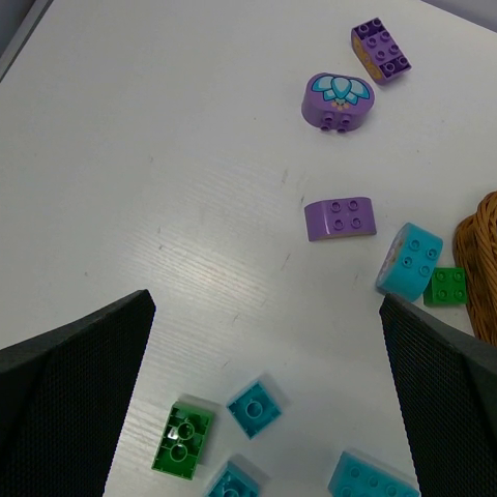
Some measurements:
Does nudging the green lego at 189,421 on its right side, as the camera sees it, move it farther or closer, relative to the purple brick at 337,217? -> farther
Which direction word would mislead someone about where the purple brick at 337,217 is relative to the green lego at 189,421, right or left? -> left
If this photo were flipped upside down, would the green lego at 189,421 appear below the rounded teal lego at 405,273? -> no
